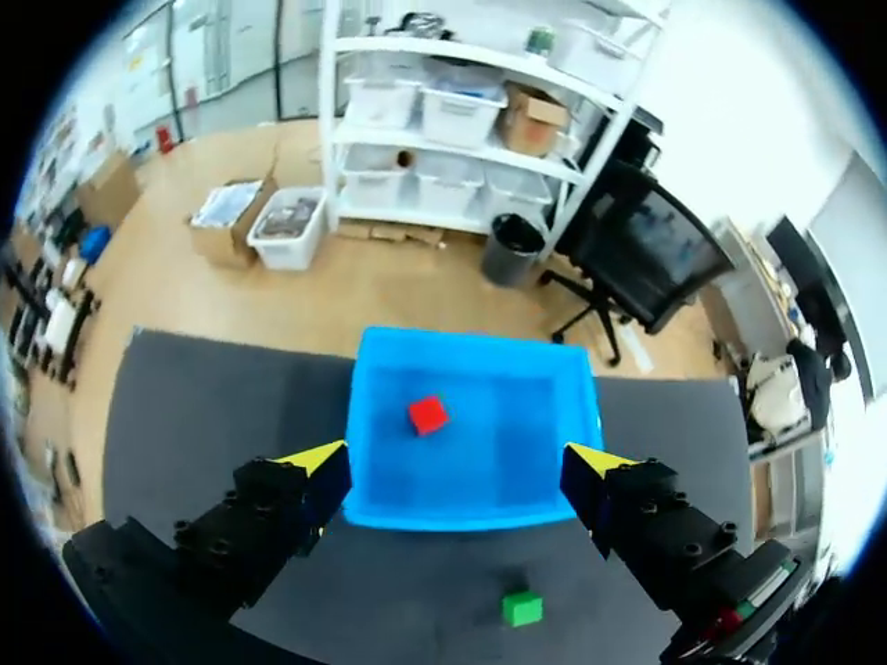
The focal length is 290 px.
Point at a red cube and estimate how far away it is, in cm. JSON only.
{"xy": [430, 416], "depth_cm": 26.5}
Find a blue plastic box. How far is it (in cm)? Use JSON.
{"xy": [519, 398], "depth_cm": 32.4}
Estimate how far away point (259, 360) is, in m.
0.28
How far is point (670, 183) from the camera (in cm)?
134.7
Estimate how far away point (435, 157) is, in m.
1.17
